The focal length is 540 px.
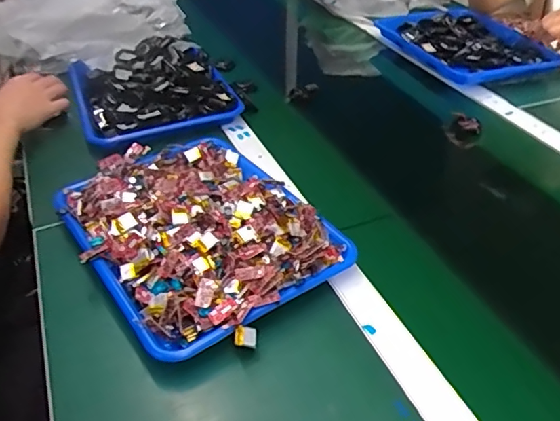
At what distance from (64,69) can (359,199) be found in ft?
2.024

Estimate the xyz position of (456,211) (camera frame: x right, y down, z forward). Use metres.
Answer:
(0.439, 0.003, 1.342)

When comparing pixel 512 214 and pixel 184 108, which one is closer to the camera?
pixel 184 108

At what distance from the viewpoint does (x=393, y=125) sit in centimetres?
134.4

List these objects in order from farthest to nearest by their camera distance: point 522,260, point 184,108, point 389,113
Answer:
point 389,113
point 522,260
point 184,108

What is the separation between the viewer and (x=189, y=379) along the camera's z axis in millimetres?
504

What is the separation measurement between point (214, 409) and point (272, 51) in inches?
52.66

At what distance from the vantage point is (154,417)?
1.559 feet

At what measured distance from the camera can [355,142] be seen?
137.6 cm

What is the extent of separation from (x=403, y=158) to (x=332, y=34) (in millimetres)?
356

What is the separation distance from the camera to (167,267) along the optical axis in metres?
0.565

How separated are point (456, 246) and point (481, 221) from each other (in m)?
0.090

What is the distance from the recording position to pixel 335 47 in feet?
4.347

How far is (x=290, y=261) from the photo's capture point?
0.558 metres

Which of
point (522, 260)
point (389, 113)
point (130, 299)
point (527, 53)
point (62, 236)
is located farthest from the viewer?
point (389, 113)

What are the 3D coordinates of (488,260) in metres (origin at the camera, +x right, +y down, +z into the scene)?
(0.507, 0.121, 1.313)

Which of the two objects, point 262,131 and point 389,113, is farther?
point 389,113

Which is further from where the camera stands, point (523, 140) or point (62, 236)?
point (523, 140)

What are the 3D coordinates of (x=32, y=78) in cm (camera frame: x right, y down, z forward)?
(-38.4, -20.5, 83.9)

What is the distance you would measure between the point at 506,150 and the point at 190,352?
100.2cm

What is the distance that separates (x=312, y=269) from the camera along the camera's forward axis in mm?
565

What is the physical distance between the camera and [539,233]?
122.1cm

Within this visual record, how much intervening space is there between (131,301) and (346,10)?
3.128ft
